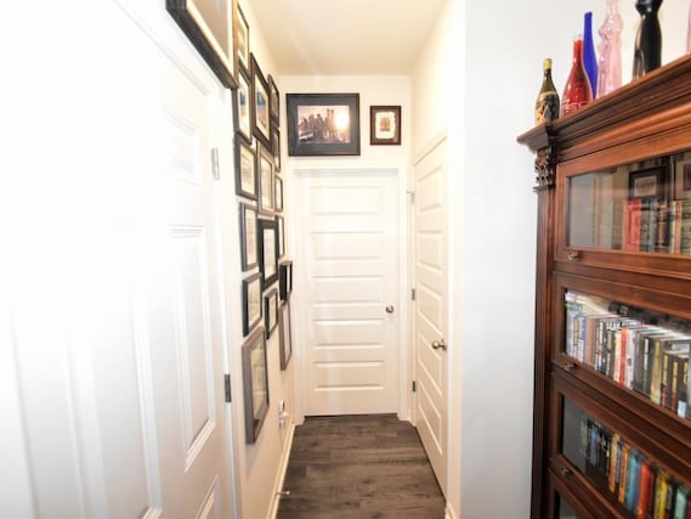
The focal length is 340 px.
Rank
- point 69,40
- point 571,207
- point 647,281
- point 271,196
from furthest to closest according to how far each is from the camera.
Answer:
1. point 271,196
2. point 571,207
3. point 647,281
4. point 69,40

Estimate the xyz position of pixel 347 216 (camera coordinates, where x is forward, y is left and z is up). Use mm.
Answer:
(2732, -26, 344)

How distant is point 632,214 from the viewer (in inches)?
39.0

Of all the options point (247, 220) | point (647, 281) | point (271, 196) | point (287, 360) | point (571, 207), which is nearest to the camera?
point (647, 281)

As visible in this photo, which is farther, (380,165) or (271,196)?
(380,165)

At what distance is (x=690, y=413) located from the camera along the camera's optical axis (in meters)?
0.78

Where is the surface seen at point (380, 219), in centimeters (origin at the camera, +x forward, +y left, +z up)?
(272, -29, 32)

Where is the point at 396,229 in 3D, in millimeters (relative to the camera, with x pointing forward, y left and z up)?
(2708, -418, 245)

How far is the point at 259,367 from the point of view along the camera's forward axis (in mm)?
1540

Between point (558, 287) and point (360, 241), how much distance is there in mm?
1652

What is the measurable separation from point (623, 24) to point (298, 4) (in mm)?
1456

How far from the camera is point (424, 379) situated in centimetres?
234

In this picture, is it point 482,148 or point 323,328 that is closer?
point 482,148

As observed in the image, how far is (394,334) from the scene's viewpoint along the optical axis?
2.79m

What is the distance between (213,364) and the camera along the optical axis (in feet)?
3.48

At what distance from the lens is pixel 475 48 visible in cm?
142

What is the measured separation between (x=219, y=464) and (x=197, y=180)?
90cm

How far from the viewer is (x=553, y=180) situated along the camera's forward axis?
1262mm

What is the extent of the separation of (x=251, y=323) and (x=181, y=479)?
690 mm

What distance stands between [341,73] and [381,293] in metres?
1.73

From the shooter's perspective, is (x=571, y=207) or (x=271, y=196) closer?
(x=571, y=207)

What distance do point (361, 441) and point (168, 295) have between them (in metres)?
2.22

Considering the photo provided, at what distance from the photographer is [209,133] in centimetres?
109
